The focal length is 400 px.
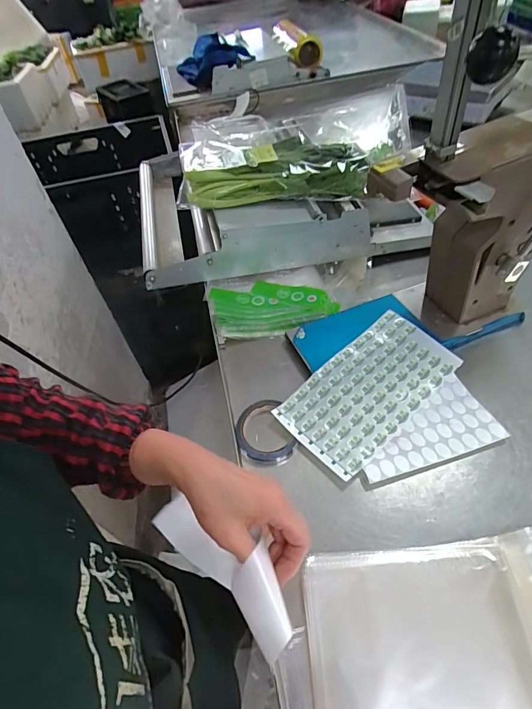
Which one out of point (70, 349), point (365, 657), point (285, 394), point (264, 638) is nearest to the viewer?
point (264, 638)

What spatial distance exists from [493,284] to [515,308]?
100 mm

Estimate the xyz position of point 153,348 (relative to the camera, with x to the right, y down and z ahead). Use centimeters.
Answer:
(-36.8, -2.1, 129.6)

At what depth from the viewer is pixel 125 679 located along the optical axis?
25.4cm

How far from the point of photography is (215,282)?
0.701 m

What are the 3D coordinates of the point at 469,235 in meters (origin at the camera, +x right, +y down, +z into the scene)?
(0.280, -0.164, 0.548)

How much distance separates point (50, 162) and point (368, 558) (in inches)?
47.05

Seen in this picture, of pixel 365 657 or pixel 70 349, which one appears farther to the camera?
pixel 70 349

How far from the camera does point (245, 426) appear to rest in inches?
22.58

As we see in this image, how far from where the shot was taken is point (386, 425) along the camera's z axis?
549mm

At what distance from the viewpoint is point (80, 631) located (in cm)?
24.2

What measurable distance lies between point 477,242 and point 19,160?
0.846 m

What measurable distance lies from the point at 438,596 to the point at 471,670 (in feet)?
0.202

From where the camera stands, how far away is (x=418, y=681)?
0.372 m

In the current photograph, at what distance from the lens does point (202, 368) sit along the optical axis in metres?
1.302

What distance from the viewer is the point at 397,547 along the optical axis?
1.506ft

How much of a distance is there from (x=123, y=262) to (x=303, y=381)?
0.663 metres

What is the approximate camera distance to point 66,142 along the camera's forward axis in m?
0.984

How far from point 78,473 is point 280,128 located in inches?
26.09

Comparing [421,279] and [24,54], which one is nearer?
[421,279]

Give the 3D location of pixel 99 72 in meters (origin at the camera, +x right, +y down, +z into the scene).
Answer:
(-0.637, -1.077, 1.519)

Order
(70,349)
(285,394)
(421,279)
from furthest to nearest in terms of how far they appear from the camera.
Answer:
1. (70,349)
2. (421,279)
3. (285,394)

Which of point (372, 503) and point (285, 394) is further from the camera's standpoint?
point (285, 394)
